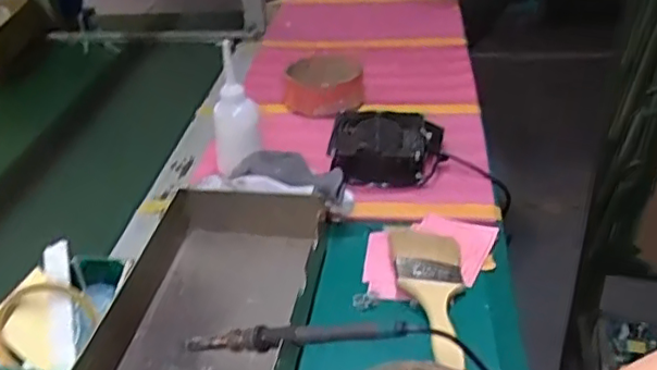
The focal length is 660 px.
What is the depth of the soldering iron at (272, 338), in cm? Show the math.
Edges: (187, 341), (407, 334)
Physical size across the view ~ 17.7 cm
Apparent size = sqrt((407 - 187)**2 + (341 - 334)**2) = 220 px
Depth = focal length * physical size / apparent size = 660 * 17.7 / 220 = 53.1 cm
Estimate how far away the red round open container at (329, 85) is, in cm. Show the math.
Edges: (284, 85), (364, 85)
Physical size across the view ~ 12.3 cm
Apparent size = 364 - 284 = 80 px
Depth = focal length * physical size / apparent size = 660 * 12.3 / 80 = 101.5 cm
